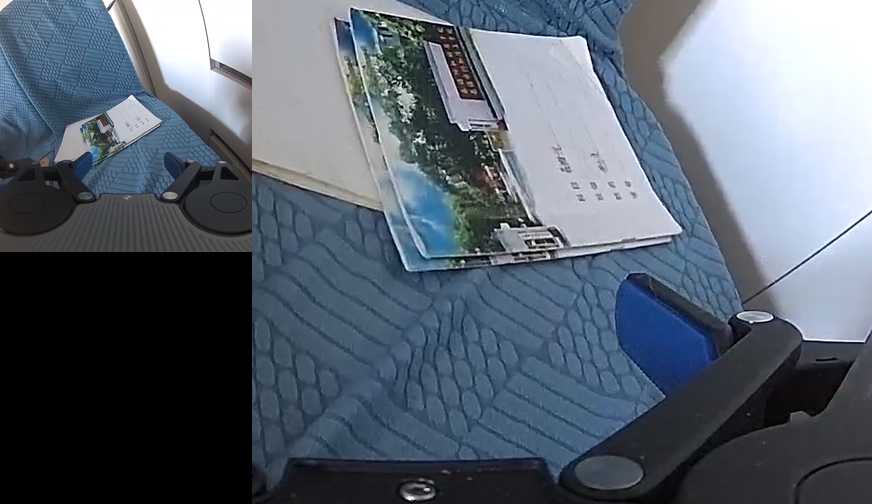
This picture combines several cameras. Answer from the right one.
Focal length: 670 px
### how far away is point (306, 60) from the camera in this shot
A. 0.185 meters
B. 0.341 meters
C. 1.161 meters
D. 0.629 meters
B. 0.341 meters

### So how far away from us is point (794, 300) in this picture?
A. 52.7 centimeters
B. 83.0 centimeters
A. 52.7 centimeters

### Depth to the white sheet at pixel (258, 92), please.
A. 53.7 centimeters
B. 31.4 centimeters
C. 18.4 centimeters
B. 31.4 centimeters

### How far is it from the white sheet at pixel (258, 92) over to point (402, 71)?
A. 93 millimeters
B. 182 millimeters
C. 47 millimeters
A. 93 millimeters

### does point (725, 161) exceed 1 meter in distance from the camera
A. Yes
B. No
B. No

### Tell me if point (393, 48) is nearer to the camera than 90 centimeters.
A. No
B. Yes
B. Yes

